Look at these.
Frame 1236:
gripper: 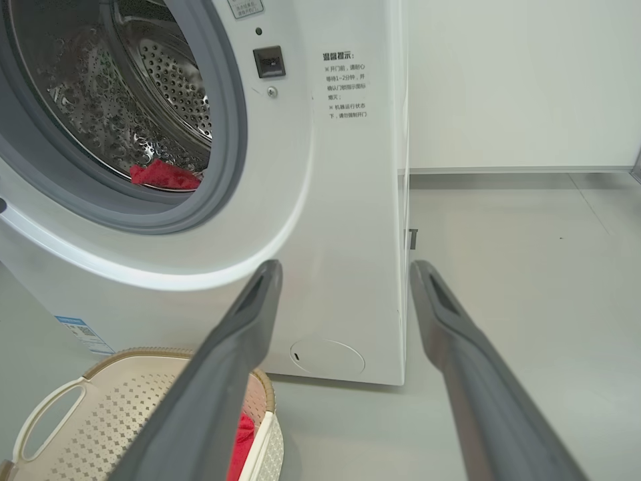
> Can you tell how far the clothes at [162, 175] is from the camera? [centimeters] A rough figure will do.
Its depth is about 46 cm.
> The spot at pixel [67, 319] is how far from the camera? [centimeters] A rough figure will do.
It's about 56 cm away.
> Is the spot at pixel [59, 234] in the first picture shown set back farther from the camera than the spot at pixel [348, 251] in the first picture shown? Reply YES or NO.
YES
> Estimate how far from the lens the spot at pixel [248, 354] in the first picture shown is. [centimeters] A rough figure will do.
Depth: 8 cm.
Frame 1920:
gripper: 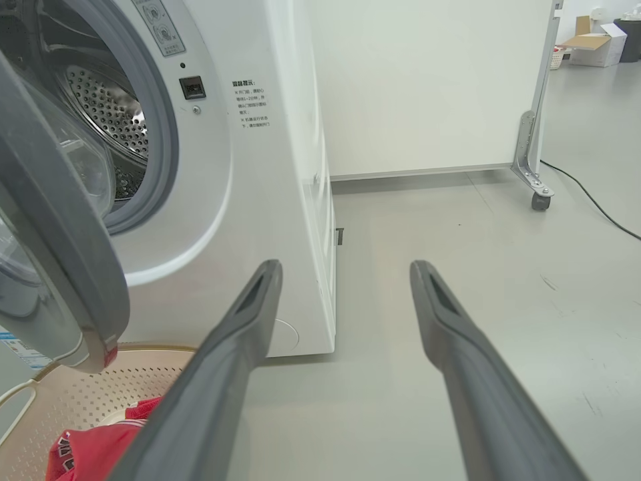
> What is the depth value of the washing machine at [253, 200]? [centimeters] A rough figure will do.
Estimated at 40 cm.
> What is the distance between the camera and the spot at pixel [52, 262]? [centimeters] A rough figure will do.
Around 20 cm.
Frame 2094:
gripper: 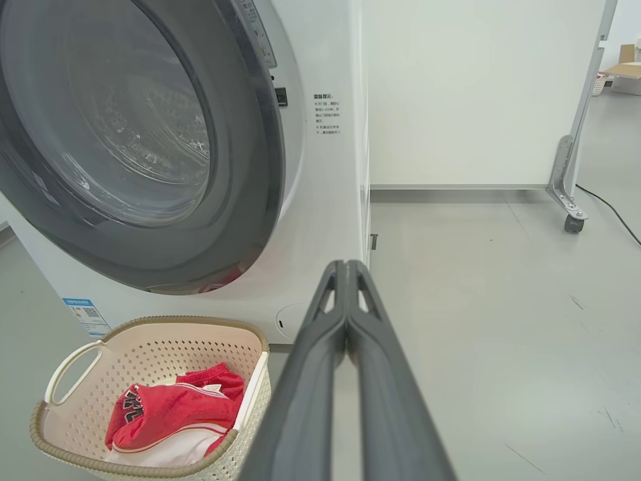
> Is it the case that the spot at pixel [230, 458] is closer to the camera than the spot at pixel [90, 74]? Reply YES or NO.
YES
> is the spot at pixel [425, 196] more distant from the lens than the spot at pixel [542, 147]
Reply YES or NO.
YES
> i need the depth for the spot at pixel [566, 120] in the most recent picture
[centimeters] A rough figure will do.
The spot at pixel [566, 120] in the most recent picture sits about 90 cm away.
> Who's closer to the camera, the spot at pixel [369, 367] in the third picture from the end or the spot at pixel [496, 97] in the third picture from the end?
Should be the spot at pixel [369, 367] in the third picture from the end.
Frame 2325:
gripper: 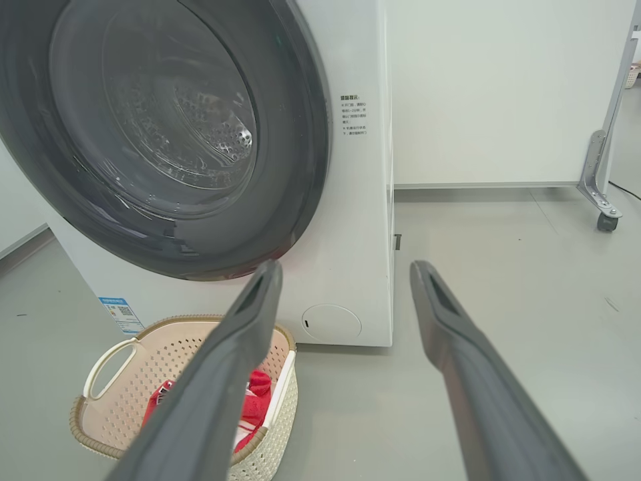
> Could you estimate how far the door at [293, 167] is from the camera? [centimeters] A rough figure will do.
The camera is 40 cm from the door at [293, 167].
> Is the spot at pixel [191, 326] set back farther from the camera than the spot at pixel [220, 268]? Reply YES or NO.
YES
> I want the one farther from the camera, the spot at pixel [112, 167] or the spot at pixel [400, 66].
Probably the spot at pixel [400, 66].
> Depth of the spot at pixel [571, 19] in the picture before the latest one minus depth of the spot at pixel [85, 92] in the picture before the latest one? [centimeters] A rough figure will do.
Around 32 cm, I think.
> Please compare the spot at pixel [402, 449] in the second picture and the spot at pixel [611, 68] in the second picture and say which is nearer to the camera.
The spot at pixel [402, 449] in the second picture, by the look of it.
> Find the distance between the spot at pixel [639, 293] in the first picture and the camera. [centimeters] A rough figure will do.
About 56 cm.
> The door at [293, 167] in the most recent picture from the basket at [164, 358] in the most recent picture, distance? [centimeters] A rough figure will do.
I get 43 cm.
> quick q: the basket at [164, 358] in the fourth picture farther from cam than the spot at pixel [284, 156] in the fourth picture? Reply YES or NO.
YES
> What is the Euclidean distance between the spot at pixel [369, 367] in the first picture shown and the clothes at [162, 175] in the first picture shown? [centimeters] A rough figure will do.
~39 cm
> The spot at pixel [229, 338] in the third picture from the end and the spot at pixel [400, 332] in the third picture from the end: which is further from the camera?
I'd go with the spot at pixel [400, 332] in the third picture from the end.
